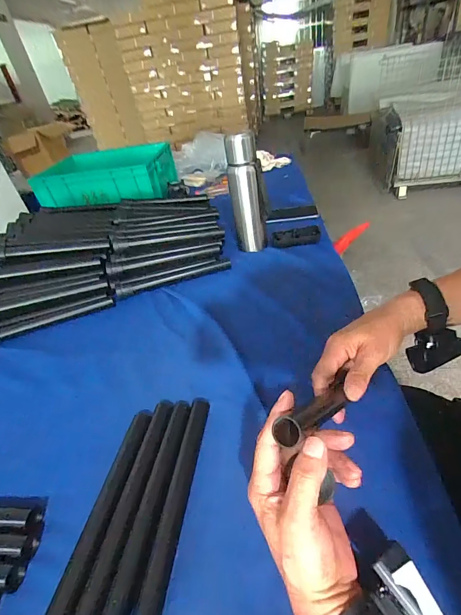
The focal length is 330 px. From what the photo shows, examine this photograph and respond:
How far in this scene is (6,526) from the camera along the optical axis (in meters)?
0.356

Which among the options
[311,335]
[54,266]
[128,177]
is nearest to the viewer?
[311,335]

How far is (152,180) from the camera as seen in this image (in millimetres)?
1112

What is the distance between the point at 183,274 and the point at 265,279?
19.0cm

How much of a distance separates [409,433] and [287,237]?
0.529 meters

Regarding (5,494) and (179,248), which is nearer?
(5,494)

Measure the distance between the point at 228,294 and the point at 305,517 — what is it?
0.471m

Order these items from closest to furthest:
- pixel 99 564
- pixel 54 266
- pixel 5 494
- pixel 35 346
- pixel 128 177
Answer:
pixel 99 564 → pixel 5 494 → pixel 35 346 → pixel 54 266 → pixel 128 177

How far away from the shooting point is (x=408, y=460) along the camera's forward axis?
14.50 inches

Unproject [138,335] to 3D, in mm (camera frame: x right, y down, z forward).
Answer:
(-165, 56, 621)

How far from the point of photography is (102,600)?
0.288 meters

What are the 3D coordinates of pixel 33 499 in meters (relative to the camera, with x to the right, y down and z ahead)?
(-0.228, 0.226, 0.389)

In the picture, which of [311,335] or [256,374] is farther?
[311,335]

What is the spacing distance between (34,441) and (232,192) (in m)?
0.594

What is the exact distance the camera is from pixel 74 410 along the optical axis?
506 mm

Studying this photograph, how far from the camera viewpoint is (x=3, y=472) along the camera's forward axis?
430 millimetres

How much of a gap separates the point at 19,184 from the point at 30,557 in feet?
6.719

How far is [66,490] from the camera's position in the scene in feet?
1.310

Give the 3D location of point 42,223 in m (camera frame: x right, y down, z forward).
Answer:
(-0.471, -0.208, 0.891)

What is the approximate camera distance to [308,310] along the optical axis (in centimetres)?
60.6

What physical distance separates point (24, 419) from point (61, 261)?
37.9cm

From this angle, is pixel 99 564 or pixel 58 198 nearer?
pixel 99 564

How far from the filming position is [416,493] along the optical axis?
0.341 metres
